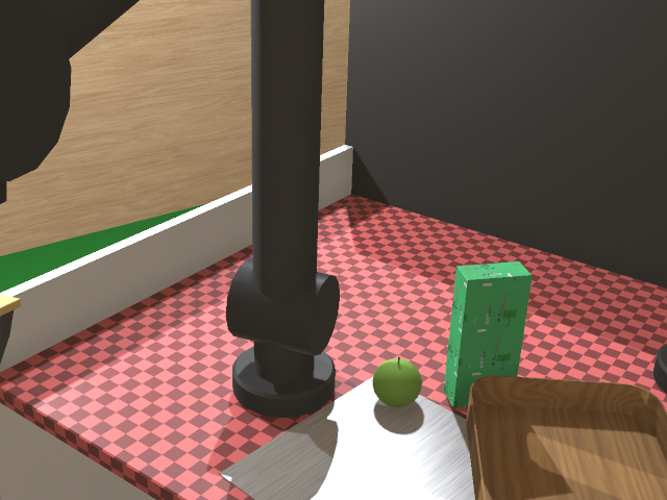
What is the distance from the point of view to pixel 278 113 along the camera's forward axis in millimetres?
913

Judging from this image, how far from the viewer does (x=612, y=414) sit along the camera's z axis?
1.077 meters

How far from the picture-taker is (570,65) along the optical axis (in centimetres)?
136.6

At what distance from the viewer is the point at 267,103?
0.913m

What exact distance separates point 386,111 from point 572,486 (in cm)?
86.3

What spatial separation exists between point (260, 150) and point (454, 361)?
14.51 inches

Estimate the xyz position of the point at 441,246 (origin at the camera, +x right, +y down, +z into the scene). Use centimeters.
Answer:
(19.5, -0.7, 151.9)

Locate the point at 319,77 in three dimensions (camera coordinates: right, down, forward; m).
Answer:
(-0.015, -0.189, 0.922)

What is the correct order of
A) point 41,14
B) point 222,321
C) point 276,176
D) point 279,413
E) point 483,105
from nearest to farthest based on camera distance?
point 41,14
point 276,176
point 279,413
point 222,321
point 483,105

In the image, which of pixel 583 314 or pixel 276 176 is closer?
pixel 276 176

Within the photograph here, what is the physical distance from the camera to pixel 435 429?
1043 millimetres

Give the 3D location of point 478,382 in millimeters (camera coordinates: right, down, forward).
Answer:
(183, 168, 1062)

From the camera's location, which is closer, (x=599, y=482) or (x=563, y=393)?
(x=599, y=482)

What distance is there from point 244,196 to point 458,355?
54.9cm

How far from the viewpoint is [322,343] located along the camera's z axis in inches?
41.41

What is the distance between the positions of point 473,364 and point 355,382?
166 millimetres

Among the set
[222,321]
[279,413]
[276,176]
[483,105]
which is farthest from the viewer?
[483,105]

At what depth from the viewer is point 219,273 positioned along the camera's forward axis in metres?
1.402

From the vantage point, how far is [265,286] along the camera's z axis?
1010 mm

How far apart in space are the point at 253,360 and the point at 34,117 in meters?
0.670

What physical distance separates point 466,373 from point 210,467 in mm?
338

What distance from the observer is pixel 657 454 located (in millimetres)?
1008

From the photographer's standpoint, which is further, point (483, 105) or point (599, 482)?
point (483, 105)
